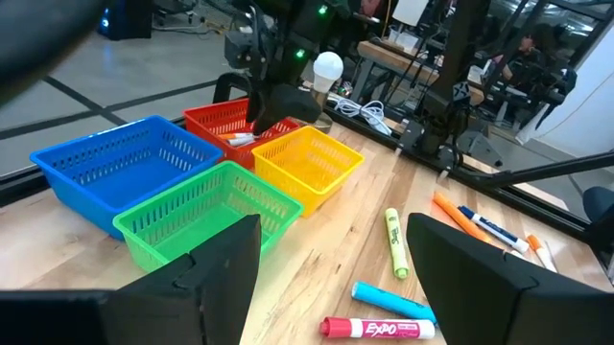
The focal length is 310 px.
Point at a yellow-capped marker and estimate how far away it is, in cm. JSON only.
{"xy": [395, 235], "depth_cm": 42.5}
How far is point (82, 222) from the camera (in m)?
0.31
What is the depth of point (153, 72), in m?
2.75
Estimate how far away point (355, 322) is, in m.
0.29
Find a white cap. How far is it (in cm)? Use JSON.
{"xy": [329, 62], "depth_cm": 59.6}
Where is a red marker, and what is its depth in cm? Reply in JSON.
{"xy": [338, 327], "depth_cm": 28.6}
